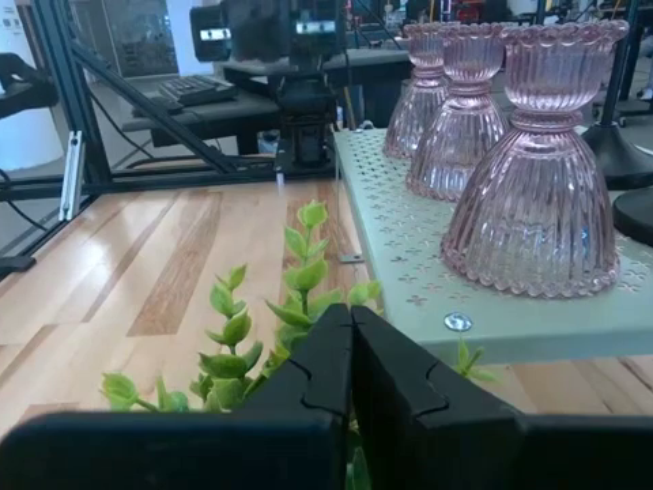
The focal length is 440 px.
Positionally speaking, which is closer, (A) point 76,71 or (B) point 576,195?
(B) point 576,195

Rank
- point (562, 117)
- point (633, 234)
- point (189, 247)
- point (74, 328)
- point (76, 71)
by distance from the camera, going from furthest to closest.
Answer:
point (76, 71) → point (189, 247) → point (74, 328) → point (633, 234) → point (562, 117)

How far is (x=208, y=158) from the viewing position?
74.8 centimetres

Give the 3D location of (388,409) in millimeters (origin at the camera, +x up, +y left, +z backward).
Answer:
(-26, -10, -71)

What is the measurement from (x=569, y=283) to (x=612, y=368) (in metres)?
0.212

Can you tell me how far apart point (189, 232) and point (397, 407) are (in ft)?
1.807

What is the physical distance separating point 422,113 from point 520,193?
18.6cm

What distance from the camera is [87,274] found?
0.490 meters

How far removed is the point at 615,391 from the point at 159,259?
1.487 feet

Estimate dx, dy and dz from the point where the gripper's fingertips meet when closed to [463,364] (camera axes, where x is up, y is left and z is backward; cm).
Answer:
(-1.9, -3.8, -3.7)

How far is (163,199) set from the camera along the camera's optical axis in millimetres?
703

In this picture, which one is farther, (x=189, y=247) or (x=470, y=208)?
(x=189, y=247)

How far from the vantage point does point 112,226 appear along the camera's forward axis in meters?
0.614

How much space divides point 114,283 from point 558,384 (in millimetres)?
423

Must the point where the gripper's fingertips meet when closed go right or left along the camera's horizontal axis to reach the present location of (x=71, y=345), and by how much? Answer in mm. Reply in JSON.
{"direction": "left", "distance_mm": 230}

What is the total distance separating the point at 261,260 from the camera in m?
0.501

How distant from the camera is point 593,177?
16.5cm

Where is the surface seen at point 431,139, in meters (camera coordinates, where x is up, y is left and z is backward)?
(0.061, -0.061, -0.262)

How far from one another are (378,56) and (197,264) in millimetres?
897

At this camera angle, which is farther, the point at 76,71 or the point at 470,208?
the point at 76,71

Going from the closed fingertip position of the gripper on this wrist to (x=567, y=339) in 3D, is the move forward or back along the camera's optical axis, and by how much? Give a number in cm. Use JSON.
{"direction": "forward", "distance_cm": 4.6}

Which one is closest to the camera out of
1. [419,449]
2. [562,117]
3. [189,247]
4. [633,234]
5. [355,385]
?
[419,449]

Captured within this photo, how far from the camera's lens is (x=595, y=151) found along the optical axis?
0.275 m

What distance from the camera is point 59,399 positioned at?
0.320 meters

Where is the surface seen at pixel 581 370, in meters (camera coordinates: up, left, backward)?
(-0.092, -0.185, -0.328)

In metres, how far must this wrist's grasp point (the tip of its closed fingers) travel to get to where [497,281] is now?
0.091

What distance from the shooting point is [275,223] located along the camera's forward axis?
590mm
